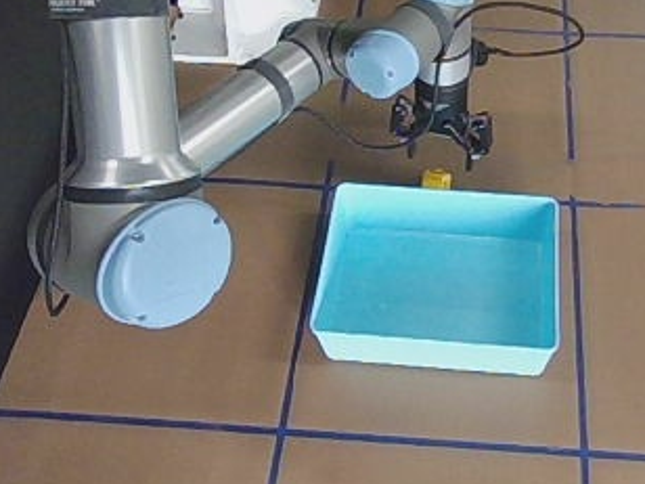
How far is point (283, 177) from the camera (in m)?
1.269
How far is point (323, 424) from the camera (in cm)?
103.0
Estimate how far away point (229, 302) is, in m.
1.129
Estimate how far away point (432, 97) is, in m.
1.048
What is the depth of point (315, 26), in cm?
97.6
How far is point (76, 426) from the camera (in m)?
1.030
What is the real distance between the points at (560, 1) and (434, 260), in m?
0.651
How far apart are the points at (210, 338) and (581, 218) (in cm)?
59.0
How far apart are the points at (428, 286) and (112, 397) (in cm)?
46.2
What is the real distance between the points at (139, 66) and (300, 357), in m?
0.560
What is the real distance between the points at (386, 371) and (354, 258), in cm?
18.9
